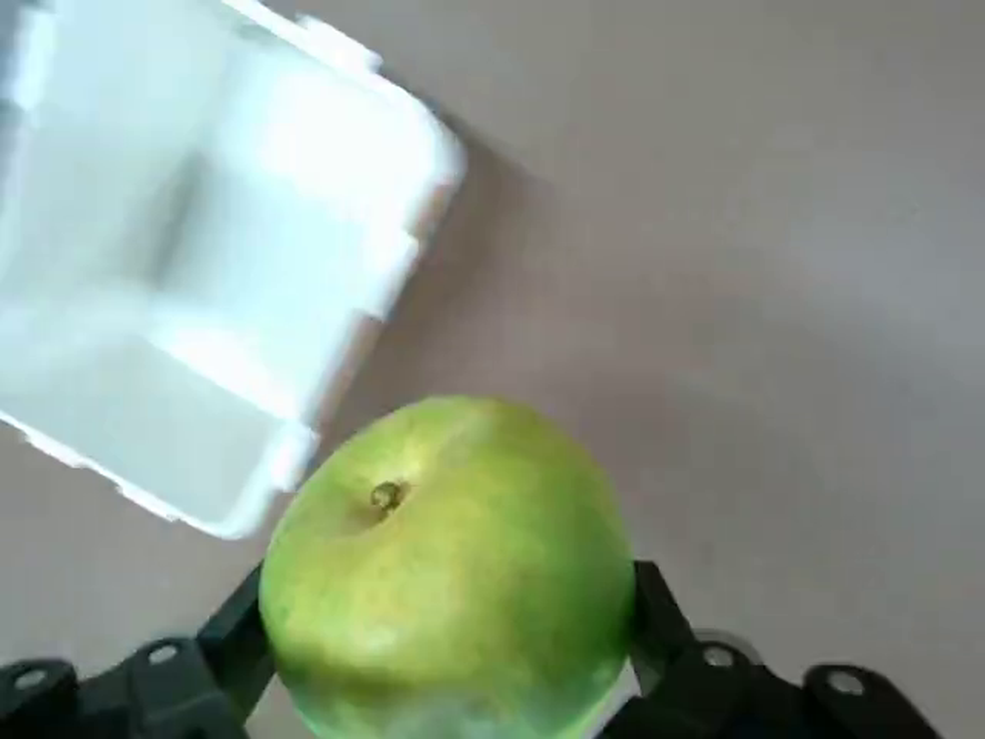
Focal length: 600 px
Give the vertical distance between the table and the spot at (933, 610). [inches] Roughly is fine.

0

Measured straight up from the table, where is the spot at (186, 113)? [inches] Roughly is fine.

2

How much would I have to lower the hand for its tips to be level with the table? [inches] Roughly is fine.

8

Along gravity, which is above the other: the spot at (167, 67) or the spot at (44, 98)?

spot at (44, 98)

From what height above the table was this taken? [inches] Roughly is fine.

13

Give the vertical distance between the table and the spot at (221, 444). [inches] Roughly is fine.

2

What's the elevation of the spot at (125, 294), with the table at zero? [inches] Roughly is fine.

2

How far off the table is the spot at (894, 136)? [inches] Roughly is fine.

0

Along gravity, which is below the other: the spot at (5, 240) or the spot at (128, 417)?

spot at (128, 417)

